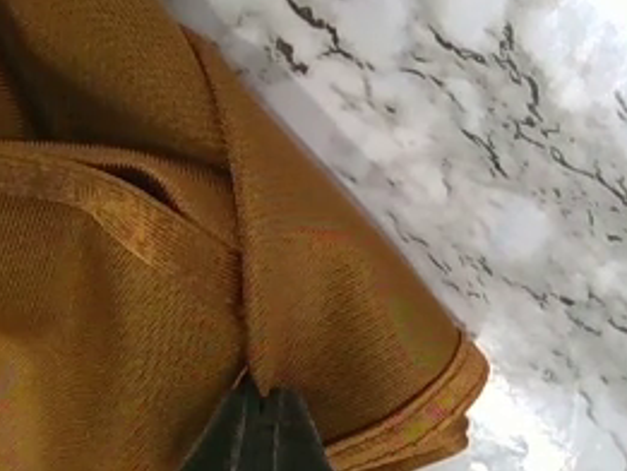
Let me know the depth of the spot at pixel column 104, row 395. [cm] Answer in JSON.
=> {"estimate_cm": 15.1}
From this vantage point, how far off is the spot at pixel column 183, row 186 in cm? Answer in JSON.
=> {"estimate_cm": 14.0}
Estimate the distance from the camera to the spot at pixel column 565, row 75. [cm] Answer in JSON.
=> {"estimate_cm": 14.7}
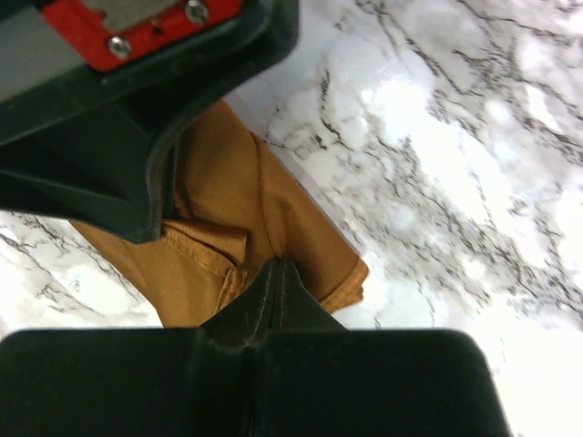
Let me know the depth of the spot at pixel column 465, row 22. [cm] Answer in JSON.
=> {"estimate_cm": 12.0}
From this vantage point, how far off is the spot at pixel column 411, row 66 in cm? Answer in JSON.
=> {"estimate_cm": 12.7}
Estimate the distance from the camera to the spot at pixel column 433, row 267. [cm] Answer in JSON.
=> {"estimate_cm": 15.8}
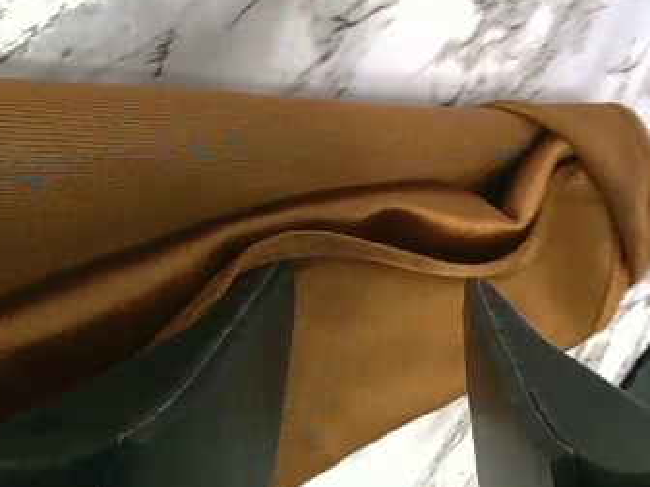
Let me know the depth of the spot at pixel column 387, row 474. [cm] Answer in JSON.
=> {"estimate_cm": 23.6}
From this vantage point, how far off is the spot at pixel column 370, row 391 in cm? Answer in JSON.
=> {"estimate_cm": 18.4}
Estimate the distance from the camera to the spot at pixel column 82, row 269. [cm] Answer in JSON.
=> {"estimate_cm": 12.3}
